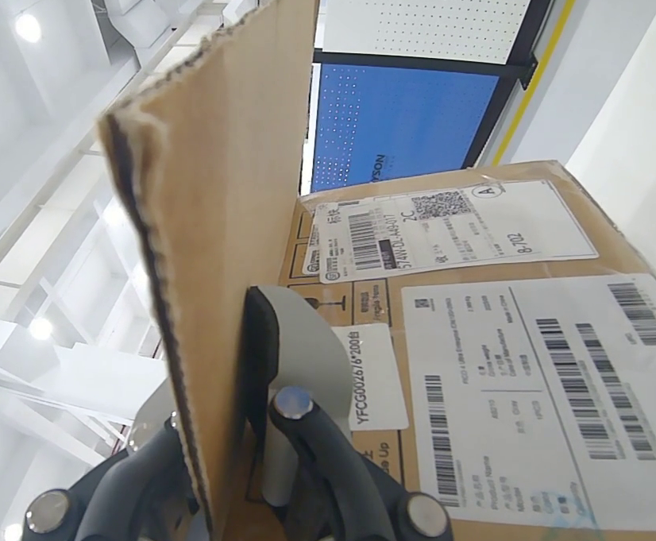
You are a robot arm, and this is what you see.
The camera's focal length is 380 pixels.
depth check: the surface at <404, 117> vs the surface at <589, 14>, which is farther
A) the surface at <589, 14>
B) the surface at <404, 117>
B

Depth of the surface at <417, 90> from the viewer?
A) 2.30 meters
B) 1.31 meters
A

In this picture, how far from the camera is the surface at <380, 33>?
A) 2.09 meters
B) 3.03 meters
A

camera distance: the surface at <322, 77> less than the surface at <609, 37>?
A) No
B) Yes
A

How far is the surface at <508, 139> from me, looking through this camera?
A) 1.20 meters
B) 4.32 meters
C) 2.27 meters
C

